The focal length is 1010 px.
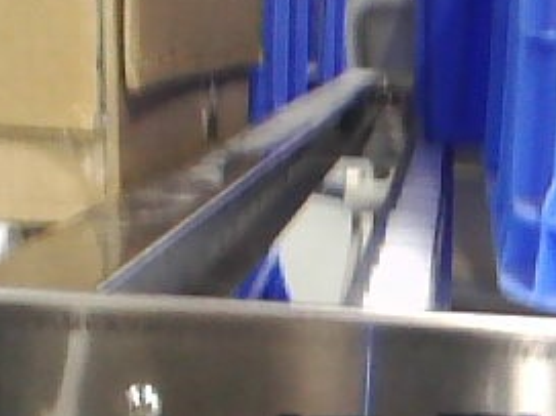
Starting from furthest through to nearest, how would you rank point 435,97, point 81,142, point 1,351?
point 435,97 > point 81,142 > point 1,351

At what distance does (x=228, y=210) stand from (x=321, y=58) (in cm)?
53.7

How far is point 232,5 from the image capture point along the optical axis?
59.5 cm

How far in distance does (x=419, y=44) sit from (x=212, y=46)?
22.3cm

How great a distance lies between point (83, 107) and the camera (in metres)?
0.408

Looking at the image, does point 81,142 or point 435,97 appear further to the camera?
point 435,97

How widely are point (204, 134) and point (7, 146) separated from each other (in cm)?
15.3

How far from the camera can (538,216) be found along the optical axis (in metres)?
0.294

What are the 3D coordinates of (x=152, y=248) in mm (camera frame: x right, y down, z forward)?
(-38, 13, 316)

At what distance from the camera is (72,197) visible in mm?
420

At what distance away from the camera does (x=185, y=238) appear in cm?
35.2

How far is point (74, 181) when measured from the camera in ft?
1.373

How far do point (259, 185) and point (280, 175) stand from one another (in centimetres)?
5.2

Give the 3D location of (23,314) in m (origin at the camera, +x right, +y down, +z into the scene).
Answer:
(-0.060, 0.026, 0.252)

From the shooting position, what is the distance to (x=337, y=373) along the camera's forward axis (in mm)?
244

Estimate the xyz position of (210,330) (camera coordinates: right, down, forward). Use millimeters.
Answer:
(-16, 29, 246)

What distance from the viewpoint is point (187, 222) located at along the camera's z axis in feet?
1.186

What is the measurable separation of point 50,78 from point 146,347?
189mm

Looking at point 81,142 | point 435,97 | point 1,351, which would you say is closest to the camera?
point 1,351

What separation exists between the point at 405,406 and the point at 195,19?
31.3 centimetres

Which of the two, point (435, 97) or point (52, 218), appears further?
point (435, 97)

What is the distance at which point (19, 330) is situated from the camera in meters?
0.253
